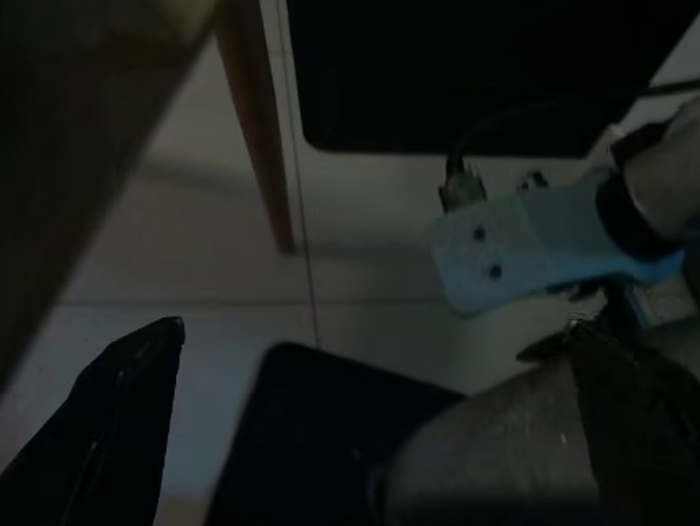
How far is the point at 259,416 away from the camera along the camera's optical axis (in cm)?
92.0

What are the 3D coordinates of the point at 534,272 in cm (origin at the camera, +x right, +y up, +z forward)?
(8.9, -0.4, 32.4)

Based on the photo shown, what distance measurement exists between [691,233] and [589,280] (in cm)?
5.0

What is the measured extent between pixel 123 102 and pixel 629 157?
0.832 feet

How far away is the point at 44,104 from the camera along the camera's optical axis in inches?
6.43

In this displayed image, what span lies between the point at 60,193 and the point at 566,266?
0.242 metres

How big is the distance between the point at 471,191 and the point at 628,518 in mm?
290

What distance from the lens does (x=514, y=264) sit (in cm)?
32.6

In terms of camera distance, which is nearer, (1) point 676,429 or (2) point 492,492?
(1) point 676,429

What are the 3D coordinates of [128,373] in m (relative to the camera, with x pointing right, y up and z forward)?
(-0.031, -0.015, 0.090)

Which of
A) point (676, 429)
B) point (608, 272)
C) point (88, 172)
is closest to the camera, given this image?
point (676, 429)

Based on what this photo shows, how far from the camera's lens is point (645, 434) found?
88mm

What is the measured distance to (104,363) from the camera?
92 millimetres

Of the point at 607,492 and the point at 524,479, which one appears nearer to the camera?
the point at 607,492

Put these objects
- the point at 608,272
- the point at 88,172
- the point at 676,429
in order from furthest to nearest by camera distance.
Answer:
1. the point at 608,272
2. the point at 88,172
3. the point at 676,429

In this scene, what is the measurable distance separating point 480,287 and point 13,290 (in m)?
0.231

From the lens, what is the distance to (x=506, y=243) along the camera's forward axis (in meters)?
0.329

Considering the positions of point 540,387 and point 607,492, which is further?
point 540,387

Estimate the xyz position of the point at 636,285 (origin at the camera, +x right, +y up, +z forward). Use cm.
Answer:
(14.9, -1.2, 35.0)

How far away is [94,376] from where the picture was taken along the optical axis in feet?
0.293

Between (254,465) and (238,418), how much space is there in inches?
2.88

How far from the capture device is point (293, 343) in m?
1.004

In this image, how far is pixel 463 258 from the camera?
331 mm
